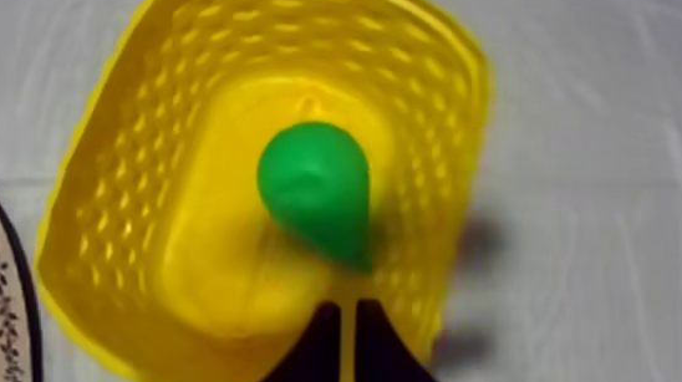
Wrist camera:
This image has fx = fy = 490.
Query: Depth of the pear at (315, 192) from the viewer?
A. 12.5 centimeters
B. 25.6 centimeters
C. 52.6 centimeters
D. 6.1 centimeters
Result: B. 25.6 centimeters
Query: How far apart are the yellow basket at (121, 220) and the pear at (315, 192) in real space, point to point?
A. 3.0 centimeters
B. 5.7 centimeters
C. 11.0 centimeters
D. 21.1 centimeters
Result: C. 11.0 centimeters
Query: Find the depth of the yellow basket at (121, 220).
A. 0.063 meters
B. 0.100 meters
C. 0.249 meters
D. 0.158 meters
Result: C. 0.249 meters
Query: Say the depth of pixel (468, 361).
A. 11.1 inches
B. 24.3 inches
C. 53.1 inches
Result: A. 11.1 inches
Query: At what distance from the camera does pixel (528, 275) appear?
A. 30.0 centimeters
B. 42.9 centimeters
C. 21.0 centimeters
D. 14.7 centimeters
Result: A. 30.0 centimeters
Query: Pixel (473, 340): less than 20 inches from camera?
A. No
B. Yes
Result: B. Yes
